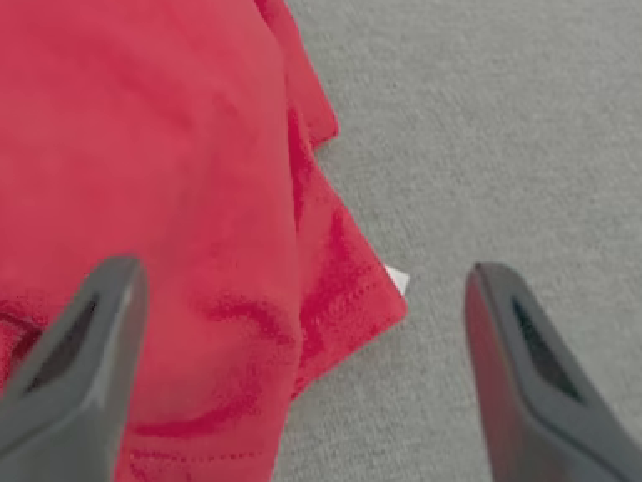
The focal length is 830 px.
In camera coordinates, the point at (x=452, y=194) has a depth of 26.4 centimeters.
The straight-line distance between the point at (x=61, y=199) and the point at (x=452, y=194) is 15.2 centimeters.
Looking through the camera, the point at (x=61, y=199) is about 14.0 centimeters away.
The depth of the point at (x=639, y=226) is 26.8 centimeters.
From the viewpoint of this photo, the point at (x=341, y=327) is 22.6 centimeters away.
In camera coordinates, the point at (x=353, y=476) has a depth of 20.7 centimeters.
